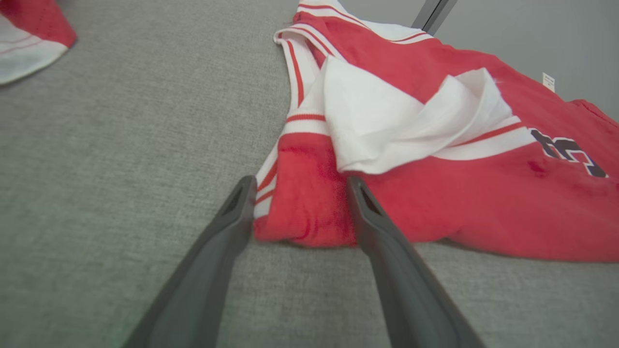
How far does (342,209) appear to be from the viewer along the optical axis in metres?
0.104

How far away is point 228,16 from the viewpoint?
192mm

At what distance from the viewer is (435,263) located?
106mm

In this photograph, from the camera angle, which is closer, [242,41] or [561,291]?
[561,291]

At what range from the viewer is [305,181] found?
10.5 centimetres

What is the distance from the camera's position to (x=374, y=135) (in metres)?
0.112

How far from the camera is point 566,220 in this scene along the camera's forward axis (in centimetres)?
13.1

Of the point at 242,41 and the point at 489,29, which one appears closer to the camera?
the point at 242,41

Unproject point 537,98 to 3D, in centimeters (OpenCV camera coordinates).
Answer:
(24.3, -7.5, 23.9)

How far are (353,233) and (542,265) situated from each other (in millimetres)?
114

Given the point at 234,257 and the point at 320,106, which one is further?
the point at 320,106

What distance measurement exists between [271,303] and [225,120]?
0.087 m

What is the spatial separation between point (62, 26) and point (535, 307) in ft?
0.945

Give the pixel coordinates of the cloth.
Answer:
[24, 28]

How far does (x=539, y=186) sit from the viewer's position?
0.146 m

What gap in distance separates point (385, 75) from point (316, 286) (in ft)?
0.549

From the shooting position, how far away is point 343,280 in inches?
3.62

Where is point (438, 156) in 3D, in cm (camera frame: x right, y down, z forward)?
(7.5, -0.7, 13.5)
